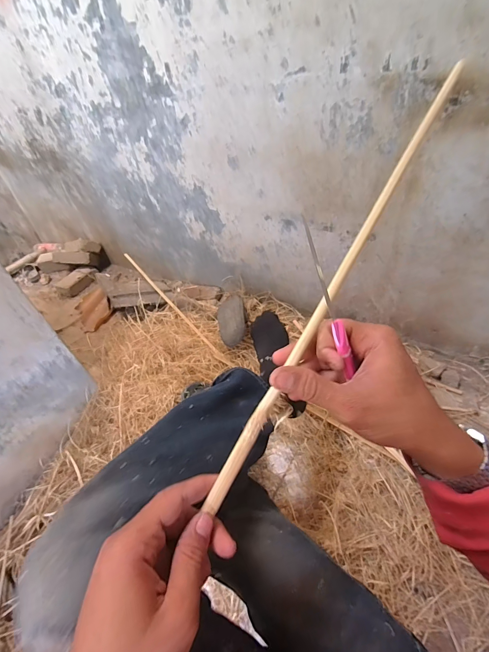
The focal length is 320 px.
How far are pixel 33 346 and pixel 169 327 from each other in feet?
1.525

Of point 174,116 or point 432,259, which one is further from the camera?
point 174,116

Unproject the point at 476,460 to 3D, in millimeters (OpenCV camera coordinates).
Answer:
(174, 101, 223)

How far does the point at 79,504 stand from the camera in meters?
0.267

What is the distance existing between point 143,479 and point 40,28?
1.527 meters

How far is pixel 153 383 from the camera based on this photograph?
43.10 inches

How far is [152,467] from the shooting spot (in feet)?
1.072

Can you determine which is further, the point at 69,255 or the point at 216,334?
the point at 69,255

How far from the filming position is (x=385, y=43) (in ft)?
2.415

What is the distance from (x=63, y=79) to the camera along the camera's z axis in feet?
4.109

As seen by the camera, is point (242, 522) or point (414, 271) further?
point (414, 271)

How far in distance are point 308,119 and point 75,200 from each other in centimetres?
126.5

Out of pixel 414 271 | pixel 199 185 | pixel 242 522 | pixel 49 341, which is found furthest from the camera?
pixel 199 185

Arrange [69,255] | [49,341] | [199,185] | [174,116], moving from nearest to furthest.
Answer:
[49,341], [174,116], [199,185], [69,255]

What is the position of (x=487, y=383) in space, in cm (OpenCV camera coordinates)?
(78.8, 19.2, 98.4)

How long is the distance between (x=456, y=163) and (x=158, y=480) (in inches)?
36.68

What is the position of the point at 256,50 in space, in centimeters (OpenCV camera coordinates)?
(3.4, -69.1, 87.6)

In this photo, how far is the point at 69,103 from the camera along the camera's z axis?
51.47 inches

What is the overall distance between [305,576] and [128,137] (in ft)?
4.676

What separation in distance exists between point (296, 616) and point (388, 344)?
1.217ft

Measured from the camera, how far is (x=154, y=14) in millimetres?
956

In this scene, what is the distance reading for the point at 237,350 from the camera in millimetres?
1166

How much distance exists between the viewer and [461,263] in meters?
0.909
